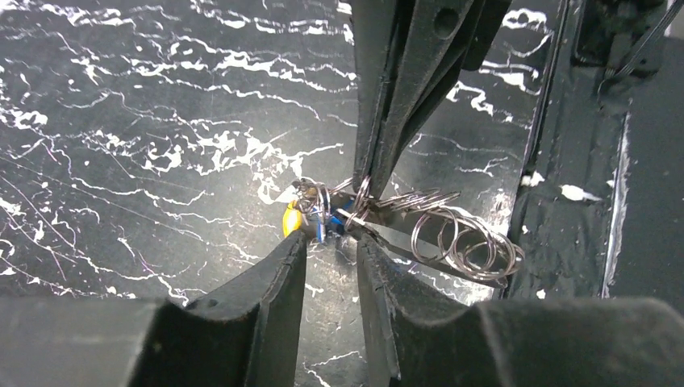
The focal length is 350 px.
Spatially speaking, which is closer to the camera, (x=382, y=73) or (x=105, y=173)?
(x=382, y=73)

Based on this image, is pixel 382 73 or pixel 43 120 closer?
pixel 382 73

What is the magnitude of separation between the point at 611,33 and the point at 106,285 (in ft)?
1.72

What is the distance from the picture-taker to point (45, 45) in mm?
446

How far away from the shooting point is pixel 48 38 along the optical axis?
1.478ft

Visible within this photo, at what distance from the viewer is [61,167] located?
0.37m

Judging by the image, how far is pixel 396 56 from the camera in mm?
133

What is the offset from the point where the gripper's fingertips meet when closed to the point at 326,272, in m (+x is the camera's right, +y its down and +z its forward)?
(-0.005, 0.045, 0.139)

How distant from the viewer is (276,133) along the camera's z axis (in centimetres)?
34.5

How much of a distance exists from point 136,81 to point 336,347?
364 millimetres

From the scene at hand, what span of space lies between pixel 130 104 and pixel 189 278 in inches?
8.66

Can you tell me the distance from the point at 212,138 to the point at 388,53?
26.7 centimetres

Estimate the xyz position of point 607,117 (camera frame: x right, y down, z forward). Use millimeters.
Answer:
(240, -70, 304)

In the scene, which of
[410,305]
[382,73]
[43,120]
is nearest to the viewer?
[410,305]

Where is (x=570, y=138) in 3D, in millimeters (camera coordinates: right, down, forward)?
(206, -51, 302)

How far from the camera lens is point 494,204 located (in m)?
0.29

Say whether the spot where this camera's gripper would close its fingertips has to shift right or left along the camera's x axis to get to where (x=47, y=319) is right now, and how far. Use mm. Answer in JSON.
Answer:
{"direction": "left", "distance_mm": 24}

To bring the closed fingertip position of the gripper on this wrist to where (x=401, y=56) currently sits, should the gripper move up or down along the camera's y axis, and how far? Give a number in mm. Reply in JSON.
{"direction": "up", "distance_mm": 71}

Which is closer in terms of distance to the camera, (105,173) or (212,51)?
(105,173)

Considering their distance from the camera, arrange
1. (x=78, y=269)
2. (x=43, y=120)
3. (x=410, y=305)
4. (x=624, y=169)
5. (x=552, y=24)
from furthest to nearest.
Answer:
1. (x=43, y=120)
2. (x=552, y=24)
3. (x=78, y=269)
4. (x=624, y=169)
5. (x=410, y=305)

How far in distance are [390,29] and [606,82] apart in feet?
0.99

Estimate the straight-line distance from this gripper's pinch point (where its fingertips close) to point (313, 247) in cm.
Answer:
15.2

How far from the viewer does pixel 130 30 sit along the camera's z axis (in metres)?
0.43

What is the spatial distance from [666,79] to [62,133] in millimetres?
607

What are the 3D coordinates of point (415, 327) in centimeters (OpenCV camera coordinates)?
(1.0, 1.6, 4.3)

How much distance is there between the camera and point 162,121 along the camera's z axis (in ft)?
1.22

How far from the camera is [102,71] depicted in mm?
413
